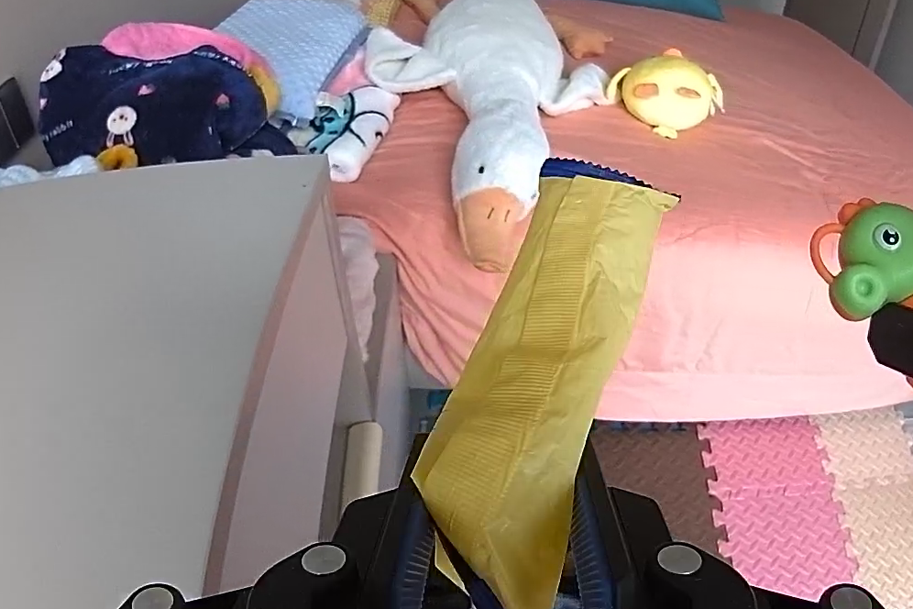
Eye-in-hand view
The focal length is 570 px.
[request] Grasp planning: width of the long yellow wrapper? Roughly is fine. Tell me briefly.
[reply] Best guess: 0.03 meters.
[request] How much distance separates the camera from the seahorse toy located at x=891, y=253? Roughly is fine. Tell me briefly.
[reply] Maybe 0.14 meters.
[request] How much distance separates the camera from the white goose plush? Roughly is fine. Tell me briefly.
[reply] Maybe 0.91 meters.
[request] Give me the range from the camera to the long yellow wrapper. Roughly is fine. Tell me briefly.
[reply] Roughly 0.10 meters.
